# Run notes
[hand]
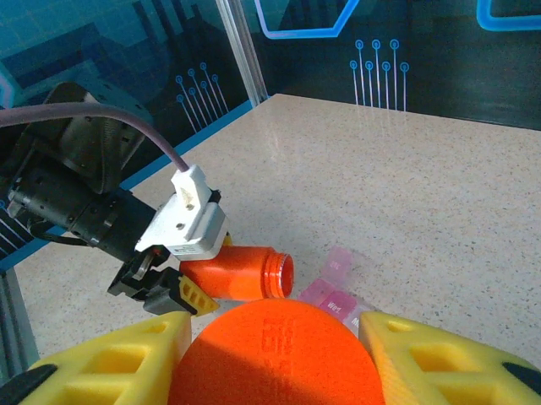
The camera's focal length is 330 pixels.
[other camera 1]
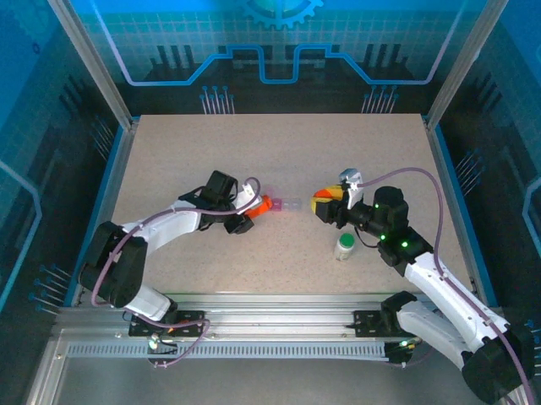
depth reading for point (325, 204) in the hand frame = 19.6 inches
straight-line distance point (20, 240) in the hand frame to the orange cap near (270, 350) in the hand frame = 30.8 inches
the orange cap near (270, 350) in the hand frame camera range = 3.1 inches
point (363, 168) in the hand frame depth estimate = 21.2 inches
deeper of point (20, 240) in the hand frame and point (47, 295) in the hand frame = point (20, 240) in the hand frame
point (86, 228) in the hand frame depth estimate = 10.8 inches
